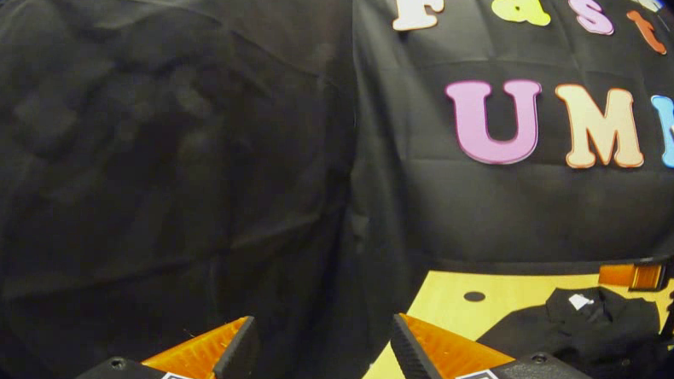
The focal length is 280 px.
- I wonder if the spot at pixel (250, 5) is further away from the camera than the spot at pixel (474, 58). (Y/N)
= N
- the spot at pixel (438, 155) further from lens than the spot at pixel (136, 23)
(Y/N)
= Y
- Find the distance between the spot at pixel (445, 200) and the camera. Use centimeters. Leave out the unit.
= 82.3
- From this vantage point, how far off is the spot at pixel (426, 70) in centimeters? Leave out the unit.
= 80.5
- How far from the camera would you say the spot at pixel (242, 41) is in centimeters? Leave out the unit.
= 36.6
